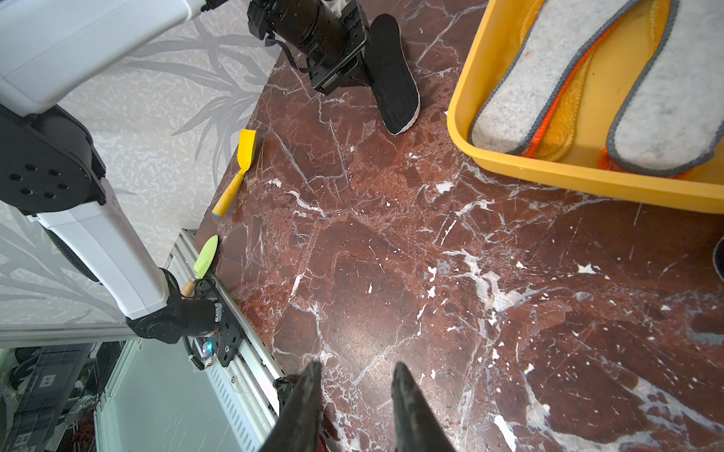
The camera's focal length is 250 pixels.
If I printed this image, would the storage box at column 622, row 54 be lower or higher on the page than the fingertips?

Higher.

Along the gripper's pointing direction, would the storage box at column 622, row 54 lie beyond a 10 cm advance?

Yes.

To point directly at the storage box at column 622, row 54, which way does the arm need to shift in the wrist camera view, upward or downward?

Up.

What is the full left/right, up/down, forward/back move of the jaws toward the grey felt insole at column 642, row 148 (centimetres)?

Right: 23.4 cm, up: 4.9 cm and forward: 15.2 cm.

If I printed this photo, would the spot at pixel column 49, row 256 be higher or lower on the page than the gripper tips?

Higher.

